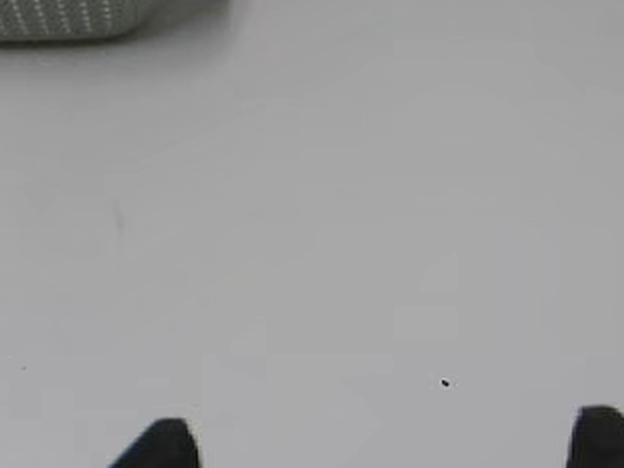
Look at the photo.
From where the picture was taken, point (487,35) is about 519 mm away.
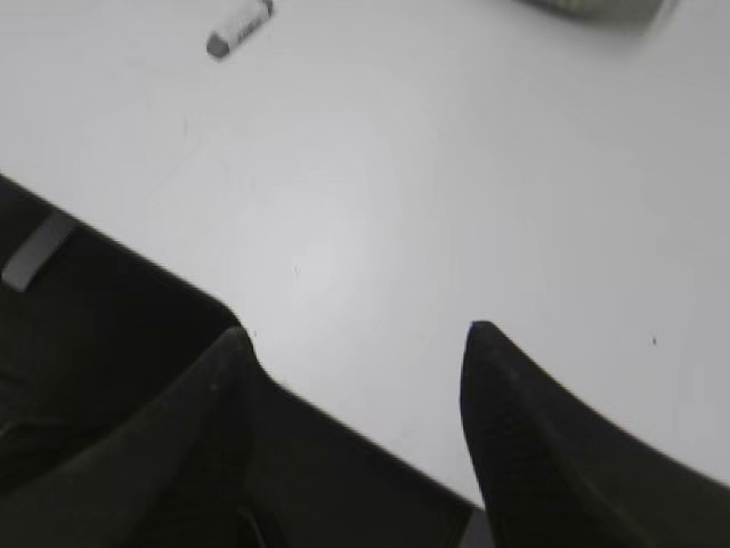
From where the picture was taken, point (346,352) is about 329 mm away.
